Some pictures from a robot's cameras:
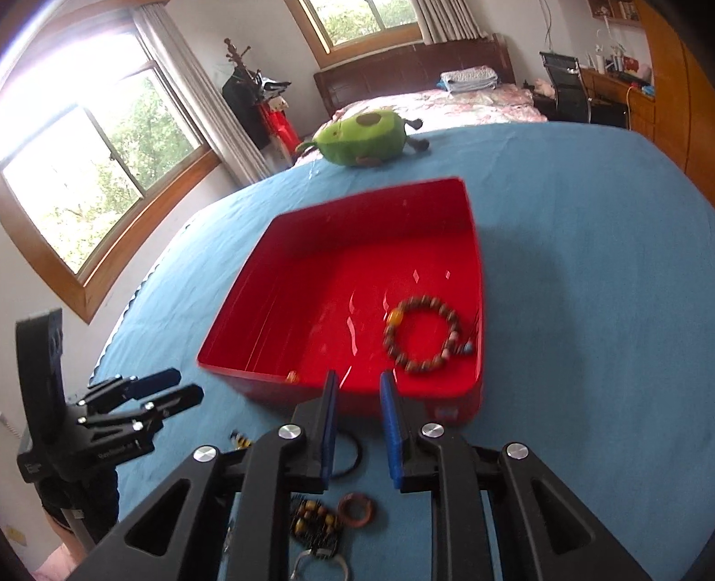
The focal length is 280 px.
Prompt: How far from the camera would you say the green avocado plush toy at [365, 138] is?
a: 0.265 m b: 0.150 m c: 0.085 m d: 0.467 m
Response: d

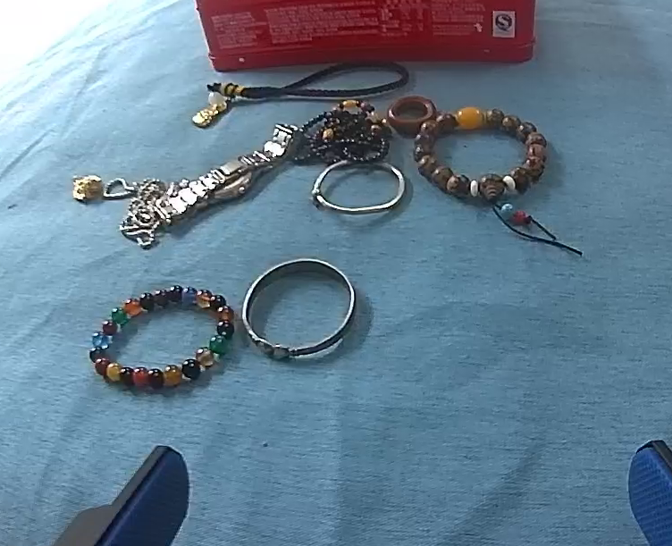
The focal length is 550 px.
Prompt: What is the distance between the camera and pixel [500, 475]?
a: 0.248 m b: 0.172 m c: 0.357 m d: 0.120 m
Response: b

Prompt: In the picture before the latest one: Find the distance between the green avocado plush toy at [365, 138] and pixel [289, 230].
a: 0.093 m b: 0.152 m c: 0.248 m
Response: c

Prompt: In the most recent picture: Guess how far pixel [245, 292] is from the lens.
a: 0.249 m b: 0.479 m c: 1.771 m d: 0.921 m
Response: a

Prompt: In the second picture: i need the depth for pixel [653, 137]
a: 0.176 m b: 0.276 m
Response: b

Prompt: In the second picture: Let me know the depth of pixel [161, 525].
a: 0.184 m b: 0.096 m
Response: b

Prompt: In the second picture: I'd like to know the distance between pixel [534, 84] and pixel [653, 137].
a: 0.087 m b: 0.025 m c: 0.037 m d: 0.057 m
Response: a

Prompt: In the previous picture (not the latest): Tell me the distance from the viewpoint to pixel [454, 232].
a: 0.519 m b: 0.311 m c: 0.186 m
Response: b

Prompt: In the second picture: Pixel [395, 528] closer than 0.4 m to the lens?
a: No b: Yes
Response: b

